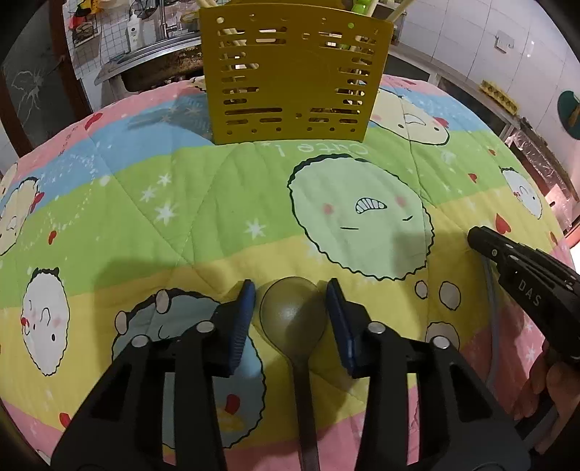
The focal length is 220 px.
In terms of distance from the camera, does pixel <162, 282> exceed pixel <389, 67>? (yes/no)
no
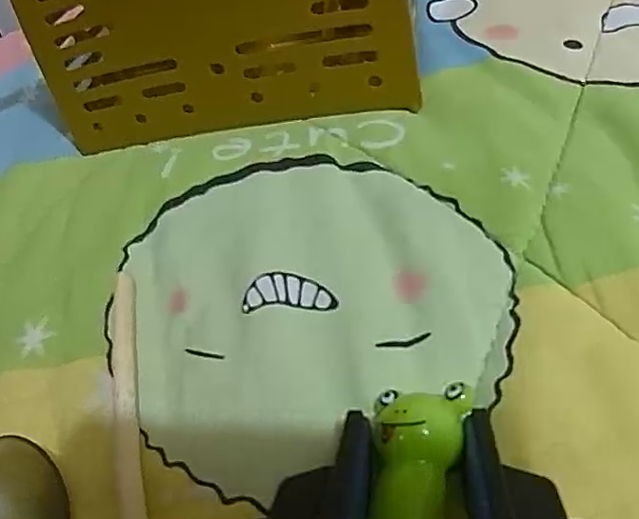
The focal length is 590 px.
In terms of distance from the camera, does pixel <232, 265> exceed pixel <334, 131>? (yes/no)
no
